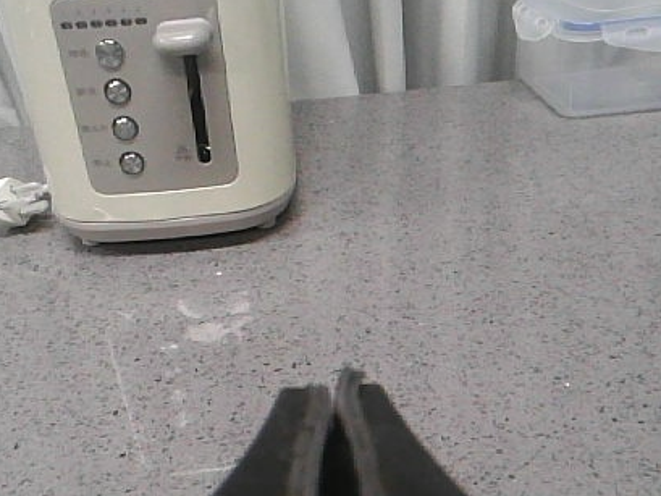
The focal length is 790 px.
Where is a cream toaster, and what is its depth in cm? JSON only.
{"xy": [143, 8], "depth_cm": 40.0}
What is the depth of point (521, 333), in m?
0.393
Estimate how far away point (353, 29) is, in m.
0.693
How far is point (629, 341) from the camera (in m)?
0.382
